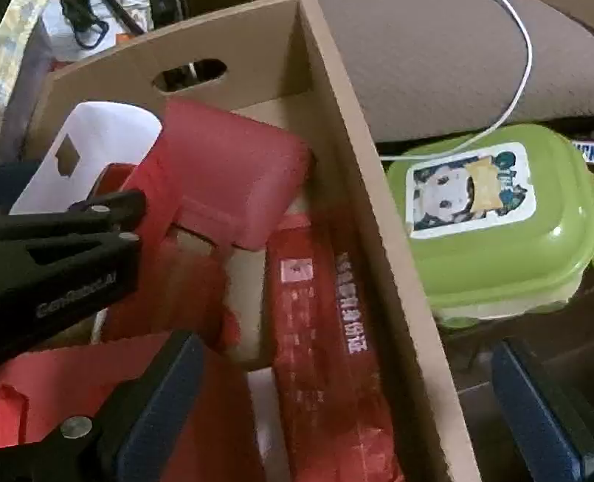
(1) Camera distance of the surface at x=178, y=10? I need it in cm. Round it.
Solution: 43 centimetres
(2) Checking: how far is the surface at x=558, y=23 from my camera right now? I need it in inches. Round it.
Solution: 16 inches
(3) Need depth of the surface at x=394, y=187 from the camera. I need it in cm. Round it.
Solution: 51 centimetres
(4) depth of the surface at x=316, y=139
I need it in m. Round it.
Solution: 0.38 metres
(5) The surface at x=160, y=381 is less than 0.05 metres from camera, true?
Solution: No
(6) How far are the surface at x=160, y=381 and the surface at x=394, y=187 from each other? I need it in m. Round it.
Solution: 0.45 metres
